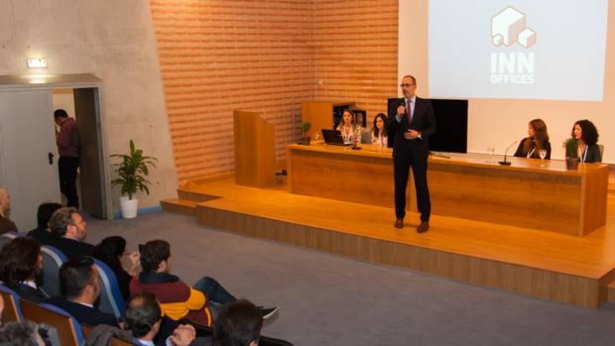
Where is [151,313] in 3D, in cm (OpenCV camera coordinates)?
(-75, 67, 363)

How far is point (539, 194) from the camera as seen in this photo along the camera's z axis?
773 centimetres

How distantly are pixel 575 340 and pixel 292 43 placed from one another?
774cm

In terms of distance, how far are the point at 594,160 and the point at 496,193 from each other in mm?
1164

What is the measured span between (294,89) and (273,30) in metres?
1.06

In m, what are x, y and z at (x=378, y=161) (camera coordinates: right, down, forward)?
(0.84, -0.14, 9.05)

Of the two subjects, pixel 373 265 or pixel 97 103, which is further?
pixel 97 103

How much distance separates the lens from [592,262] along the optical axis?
21.8 feet

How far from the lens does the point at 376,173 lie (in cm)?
909

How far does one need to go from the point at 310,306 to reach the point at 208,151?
17.1 feet

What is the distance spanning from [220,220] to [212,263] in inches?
57.6

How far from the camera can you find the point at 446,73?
1060 centimetres

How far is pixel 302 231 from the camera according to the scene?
27.3 ft

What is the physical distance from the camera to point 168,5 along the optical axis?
10.5 m

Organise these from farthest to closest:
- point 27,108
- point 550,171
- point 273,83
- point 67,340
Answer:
point 273,83, point 27,108, point 550,171, point 67,340

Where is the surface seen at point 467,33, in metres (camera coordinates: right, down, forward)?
(2.16, -1.89, 10.27)

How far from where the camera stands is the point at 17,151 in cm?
904

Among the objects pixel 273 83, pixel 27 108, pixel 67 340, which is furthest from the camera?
pixel 273 83

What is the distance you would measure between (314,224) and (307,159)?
1.68 metres

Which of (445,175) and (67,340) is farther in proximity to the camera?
(445,175)

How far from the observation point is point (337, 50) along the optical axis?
12.2 metres

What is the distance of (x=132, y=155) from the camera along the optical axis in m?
10.0
